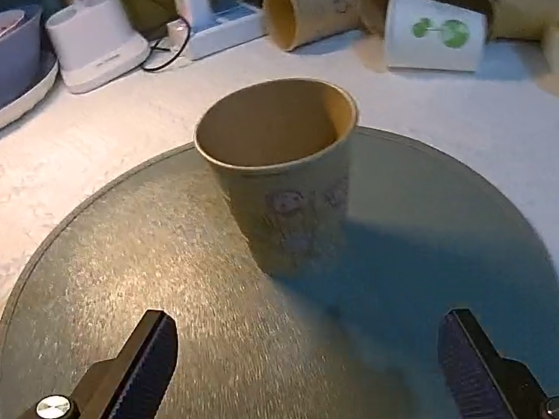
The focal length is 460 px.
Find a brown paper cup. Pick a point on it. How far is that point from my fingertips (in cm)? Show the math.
Where the fingertips would meet: pixel (311, 321), depth ≈ 12.9 cm
Brown paper cup: pixel (273, 144), depth ≈ 23.4 cm
Forward = object depth − fingertip depth = 23.4 − 12.9 = 10.5 cm
Right of the fingertips ≈ -1.8 cm
Down from the fingertips ≈ -6.2 cm
Distance = √(forward² + right² + down²) = √(10.5² + (-1.8)² + (-6.2)²) = 12.3 cm
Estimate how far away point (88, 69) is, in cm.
45.4
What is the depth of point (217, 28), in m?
0.458
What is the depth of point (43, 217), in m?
0.298
